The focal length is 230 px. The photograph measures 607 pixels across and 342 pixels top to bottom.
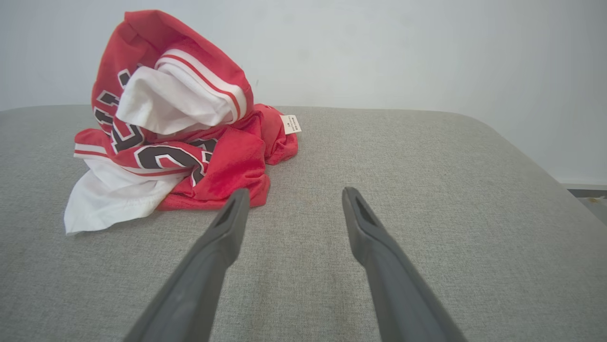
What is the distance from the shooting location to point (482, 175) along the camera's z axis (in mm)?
281

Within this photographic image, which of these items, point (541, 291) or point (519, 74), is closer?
point (541, 291)

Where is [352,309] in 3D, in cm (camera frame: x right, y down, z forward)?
(3.4, 8.7, 16.6)

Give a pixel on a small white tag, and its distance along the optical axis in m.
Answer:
(290,123), 0.307 m

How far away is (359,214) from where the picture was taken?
0.301ft

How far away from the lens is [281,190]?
0.246 m

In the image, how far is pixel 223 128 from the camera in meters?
0.227

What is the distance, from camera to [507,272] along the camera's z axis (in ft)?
0.613

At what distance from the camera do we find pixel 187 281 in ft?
0.210

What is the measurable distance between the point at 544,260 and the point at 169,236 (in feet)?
1.095

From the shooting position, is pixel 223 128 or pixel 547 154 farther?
pixel 547 154

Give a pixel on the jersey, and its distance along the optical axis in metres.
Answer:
(180, 137), 0.219 metres

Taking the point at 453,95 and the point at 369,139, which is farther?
the point at 453,95

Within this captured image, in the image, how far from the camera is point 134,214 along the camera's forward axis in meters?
0.197

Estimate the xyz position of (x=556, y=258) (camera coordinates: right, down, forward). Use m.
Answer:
(0.227, 0.063, 0.198)

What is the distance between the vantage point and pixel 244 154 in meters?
0.216

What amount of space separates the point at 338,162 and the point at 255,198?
0.116 meters

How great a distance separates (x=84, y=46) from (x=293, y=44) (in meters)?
0.509

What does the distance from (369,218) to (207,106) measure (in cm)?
17.1
